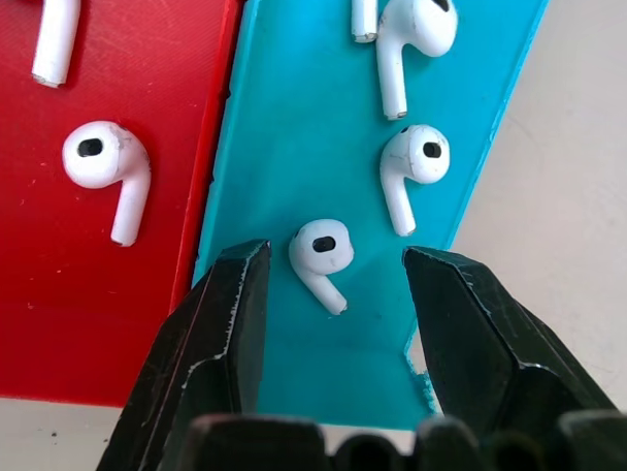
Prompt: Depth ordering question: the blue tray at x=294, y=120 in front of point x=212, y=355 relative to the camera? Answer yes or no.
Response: No.

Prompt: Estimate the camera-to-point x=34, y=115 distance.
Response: Roughly 9.5 centimeters from the viewpoint.

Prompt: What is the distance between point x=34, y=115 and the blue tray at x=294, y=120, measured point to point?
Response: About 6.2 centimeters.

